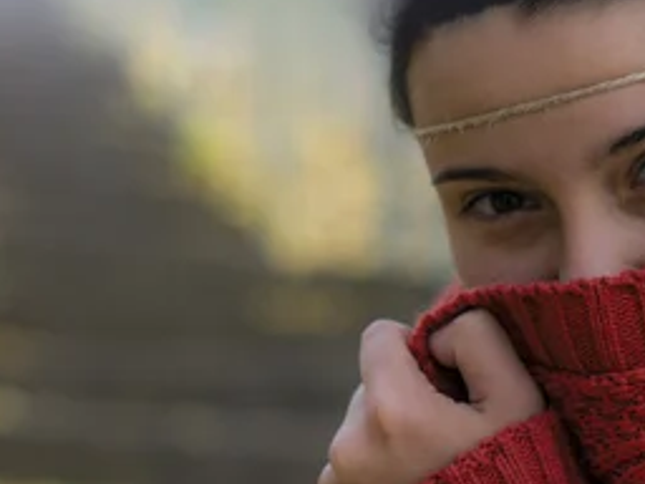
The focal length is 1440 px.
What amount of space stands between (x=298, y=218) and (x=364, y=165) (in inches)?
15.2

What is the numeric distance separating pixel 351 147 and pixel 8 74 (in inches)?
76.7

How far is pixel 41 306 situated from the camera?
4756 mm

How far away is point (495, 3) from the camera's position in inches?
36.7

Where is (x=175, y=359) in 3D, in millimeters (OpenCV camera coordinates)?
(-457, 363, 4458)

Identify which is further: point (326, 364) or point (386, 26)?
point (326, 364)

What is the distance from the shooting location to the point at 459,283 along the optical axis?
42.4 inches

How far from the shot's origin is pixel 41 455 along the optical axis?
12.3 ft

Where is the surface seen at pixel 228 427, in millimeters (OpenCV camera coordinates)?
(-263, 514, 4006)

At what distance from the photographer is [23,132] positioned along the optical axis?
637 centimetres

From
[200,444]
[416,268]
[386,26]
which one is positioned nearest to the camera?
[386,26]

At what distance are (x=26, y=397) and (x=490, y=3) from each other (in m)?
3.44

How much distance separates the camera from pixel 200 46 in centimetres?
803

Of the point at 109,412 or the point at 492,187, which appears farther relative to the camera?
the point at 109,412

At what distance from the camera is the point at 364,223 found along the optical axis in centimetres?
632

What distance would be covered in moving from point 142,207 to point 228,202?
1.49ft

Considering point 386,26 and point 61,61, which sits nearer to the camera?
point 386,26

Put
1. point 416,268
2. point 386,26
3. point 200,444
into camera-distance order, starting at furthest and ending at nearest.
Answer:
point 416,268, point 200,444, point 386,26

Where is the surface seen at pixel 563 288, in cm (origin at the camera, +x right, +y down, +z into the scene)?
(15, 3, 92)

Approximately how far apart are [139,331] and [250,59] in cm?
313

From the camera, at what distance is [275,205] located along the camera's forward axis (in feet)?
21.3

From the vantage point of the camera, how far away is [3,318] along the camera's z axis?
4640 millimetres

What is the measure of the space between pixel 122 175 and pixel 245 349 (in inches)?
62.7
